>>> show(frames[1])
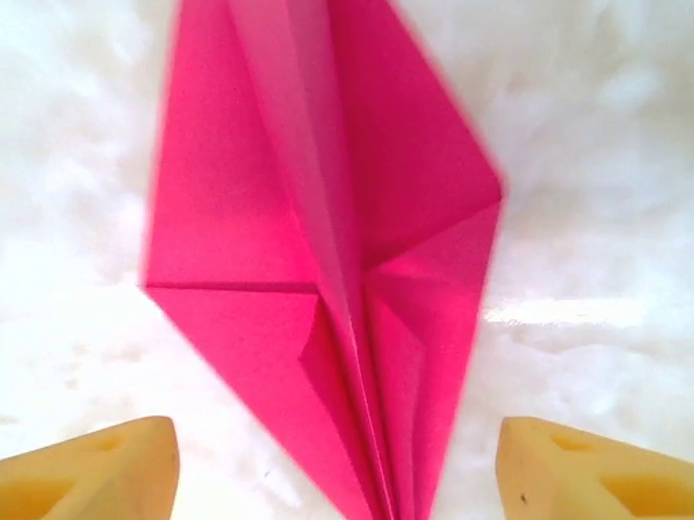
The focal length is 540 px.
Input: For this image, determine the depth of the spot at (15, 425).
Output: 17.5 centimetres.
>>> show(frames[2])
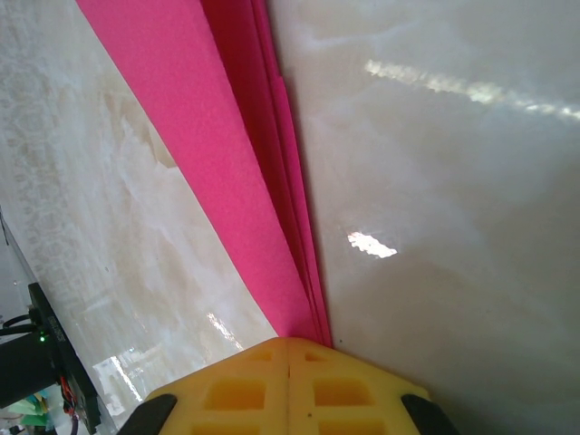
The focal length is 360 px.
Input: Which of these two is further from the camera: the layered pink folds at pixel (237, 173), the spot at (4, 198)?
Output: The spot at (4, 198).
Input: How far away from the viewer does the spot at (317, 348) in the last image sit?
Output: 8.3 centimetres.
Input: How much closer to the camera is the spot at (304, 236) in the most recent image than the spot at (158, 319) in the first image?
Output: 9.7 centimetres.
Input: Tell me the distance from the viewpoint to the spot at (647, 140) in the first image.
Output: 16.5 centimetres.
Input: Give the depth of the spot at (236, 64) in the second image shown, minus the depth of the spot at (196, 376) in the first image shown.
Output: -10.4 centimetres.
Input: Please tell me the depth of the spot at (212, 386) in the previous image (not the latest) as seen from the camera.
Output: 17.2 centimetres.
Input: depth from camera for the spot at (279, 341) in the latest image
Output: 8.6 centimetres.
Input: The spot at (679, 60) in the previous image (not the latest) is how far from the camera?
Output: 16.3 centimetres.
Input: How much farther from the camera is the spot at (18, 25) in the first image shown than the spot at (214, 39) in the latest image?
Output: 10.0 centimetres.
